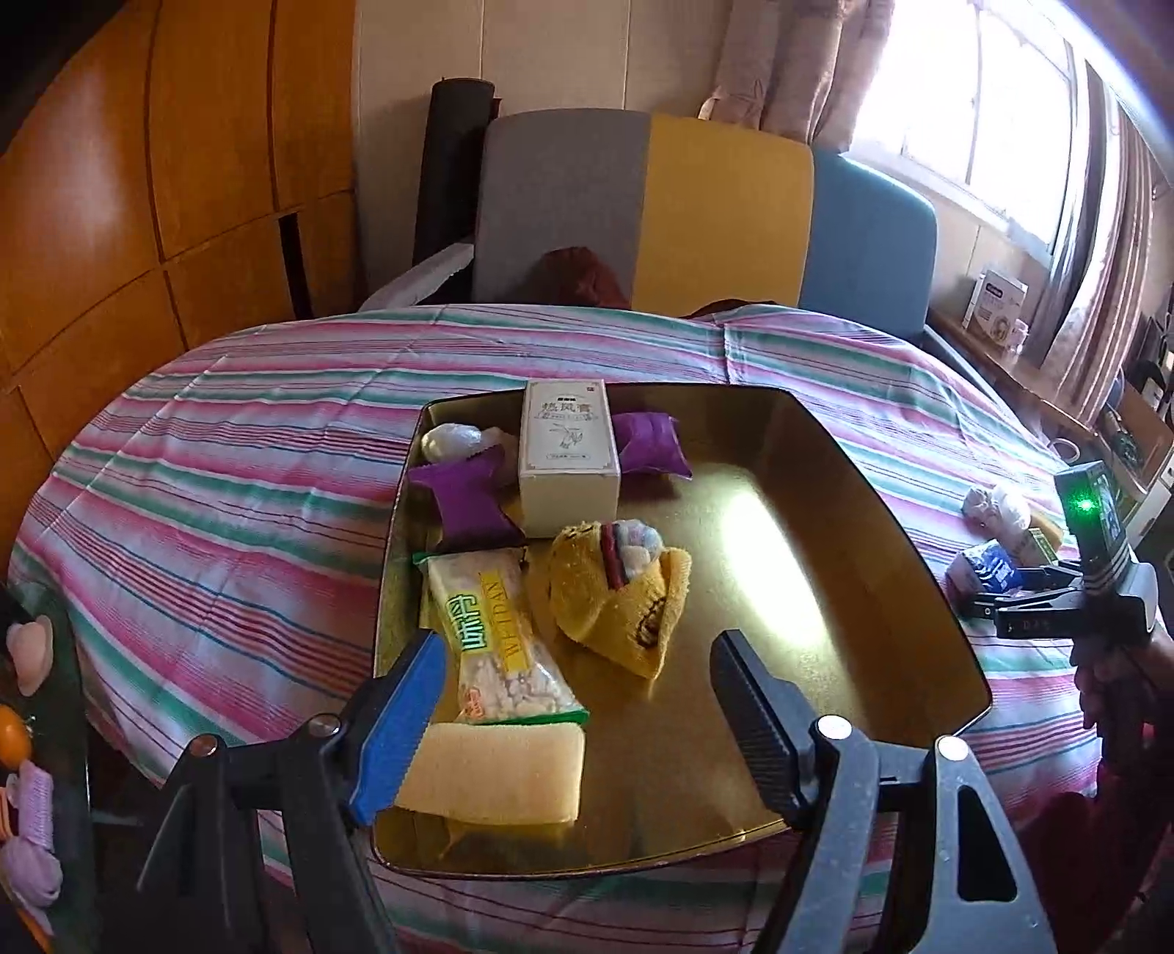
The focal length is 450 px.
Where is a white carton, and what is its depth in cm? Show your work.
Pixel: (569, 453)
Edges: (518, 458), (618, 458)
Size in the image = 618 - 518 = 100 px
Real size: about 5.4 cm
Distance = focal length * real size / size in the image = 450 * 5.4 / 100 = 24.3 cm
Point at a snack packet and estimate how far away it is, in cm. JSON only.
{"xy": [498, 638], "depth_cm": 19.4}
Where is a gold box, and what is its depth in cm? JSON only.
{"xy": [865, 527], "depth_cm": 24.9}
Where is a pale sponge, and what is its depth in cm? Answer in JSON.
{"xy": [498, 767], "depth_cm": 12.8}
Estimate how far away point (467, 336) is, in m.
0.476
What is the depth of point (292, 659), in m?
0.204
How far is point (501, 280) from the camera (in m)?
0.955
